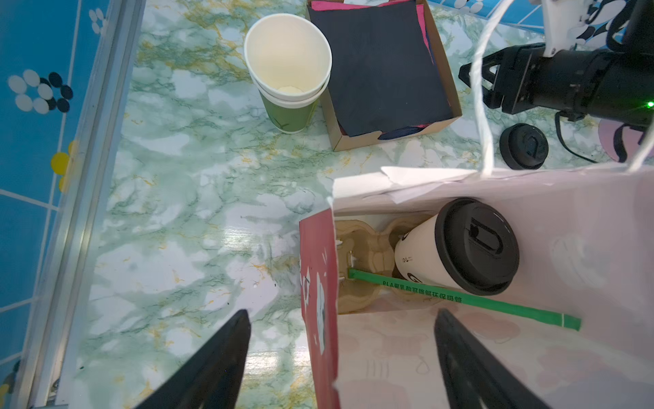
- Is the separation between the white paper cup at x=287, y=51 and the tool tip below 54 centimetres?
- yes
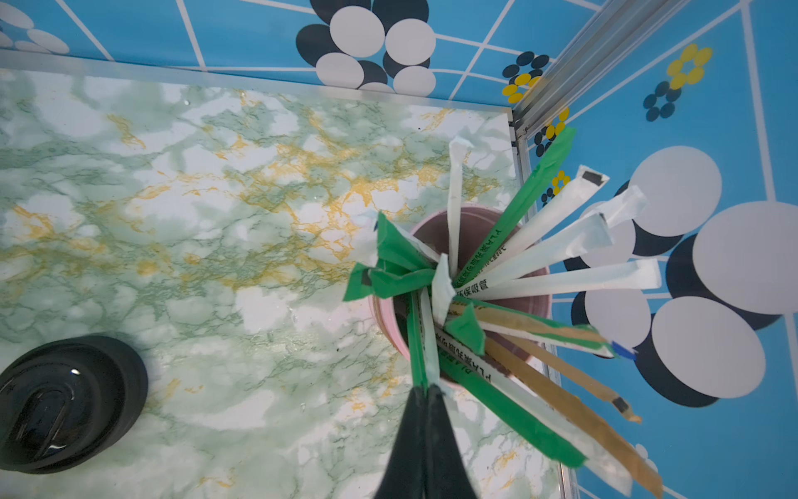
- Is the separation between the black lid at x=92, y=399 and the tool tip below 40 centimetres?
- yes
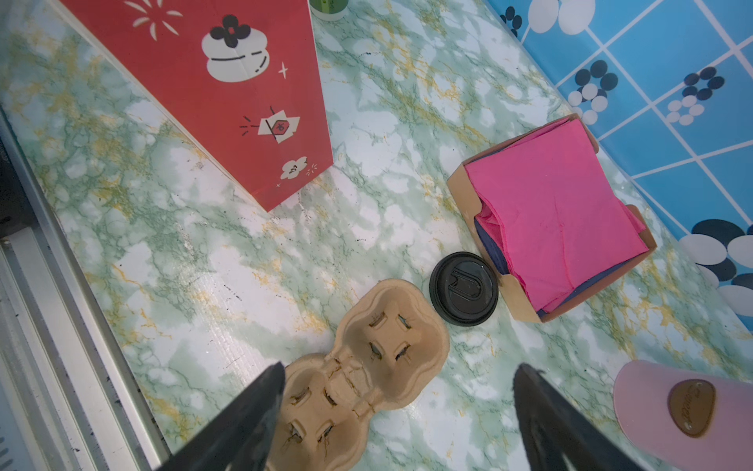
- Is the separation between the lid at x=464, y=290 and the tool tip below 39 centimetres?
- yes
